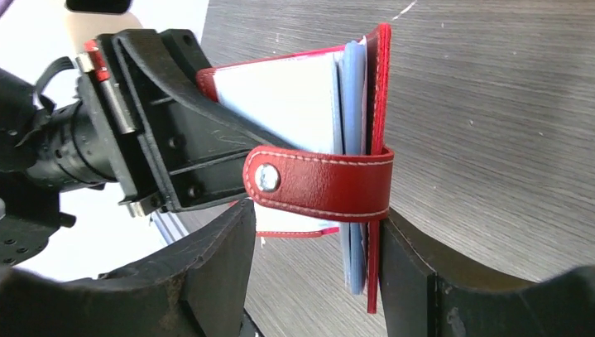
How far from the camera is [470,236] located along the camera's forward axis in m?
0.234

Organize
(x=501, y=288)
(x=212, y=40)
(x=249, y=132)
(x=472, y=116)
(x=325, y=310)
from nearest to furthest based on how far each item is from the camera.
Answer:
(x=501, y=288)
(x=249, y=132)
(x=472, y=116)
(x=325, y=310)
(x=212, y=40)

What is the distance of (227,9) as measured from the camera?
1.809ft

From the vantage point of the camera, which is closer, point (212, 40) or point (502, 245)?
point (502, 245)

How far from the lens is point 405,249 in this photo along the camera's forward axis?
93 millimetres

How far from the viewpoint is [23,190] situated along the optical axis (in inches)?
9.94

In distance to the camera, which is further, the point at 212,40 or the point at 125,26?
the point at 212,40

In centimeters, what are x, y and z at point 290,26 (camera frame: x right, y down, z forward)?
(-0.8, -16.5, 41.5)

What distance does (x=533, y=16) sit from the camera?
0.208 m

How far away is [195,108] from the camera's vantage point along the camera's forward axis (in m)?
0.184

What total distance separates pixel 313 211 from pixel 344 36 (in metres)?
0.275

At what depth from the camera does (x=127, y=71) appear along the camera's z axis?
186 mm

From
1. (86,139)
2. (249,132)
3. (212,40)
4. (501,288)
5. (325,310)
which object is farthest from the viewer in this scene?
(212,40)

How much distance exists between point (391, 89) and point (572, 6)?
13.1 cm

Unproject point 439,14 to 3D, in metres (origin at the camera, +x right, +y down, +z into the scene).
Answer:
(0.106, -0.116, 0.261)

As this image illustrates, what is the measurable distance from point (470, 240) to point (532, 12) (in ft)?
0.491

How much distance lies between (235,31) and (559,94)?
0.436 m

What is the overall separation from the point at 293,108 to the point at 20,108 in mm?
176

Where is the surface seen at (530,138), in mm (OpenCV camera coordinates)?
(142, -18, 207)

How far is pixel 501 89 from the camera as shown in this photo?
22.2 cm

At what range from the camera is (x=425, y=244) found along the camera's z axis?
0.307 feet

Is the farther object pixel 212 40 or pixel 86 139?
pixel 212 40

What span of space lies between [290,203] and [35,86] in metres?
0.188
